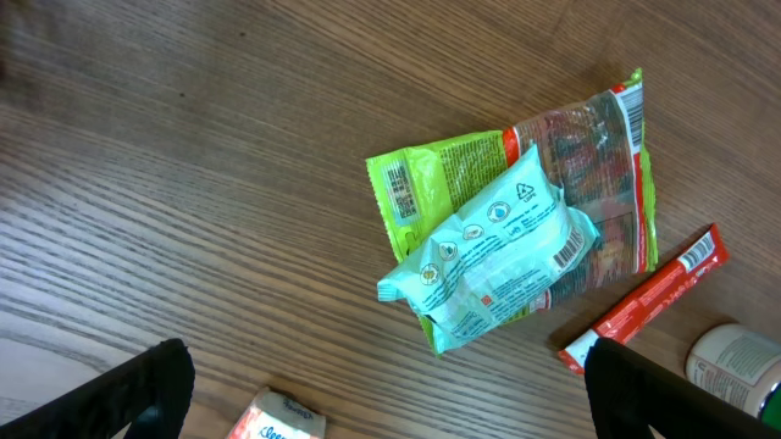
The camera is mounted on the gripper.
from the fingertips, is the red-and-white packet @ (705, 255) under 20 cm away
Answer:
No.
